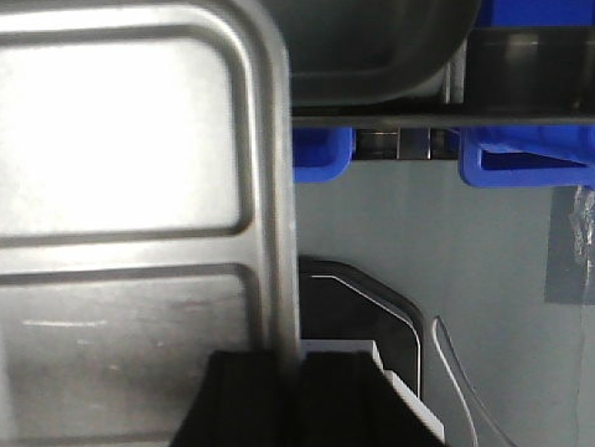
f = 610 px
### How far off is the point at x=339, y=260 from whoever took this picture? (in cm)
I'd say 99.0cm.

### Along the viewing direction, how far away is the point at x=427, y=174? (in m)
It's roughly 0.968m from the lens.

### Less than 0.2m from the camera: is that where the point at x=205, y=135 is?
Yes

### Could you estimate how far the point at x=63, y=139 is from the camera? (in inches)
Looks like 4.3in.

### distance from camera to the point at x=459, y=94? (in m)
Looks like 0.241m.

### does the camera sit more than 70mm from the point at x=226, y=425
Yes

